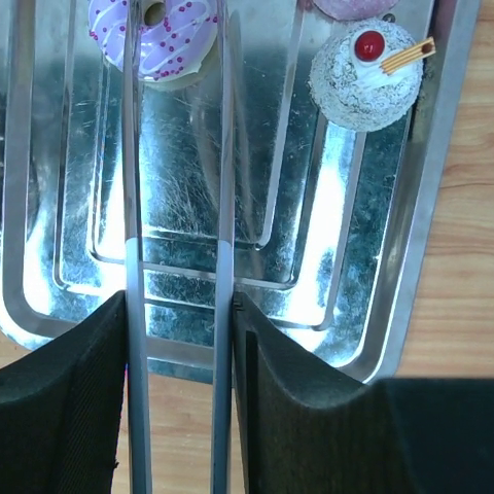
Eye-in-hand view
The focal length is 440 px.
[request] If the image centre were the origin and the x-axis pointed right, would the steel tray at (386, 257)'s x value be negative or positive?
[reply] Positive
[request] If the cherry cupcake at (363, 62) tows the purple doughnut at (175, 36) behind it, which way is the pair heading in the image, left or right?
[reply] Right
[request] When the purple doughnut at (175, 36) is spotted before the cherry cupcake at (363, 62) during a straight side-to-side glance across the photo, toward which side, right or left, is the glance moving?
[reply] Right
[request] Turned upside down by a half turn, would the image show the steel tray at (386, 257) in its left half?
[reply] Yes
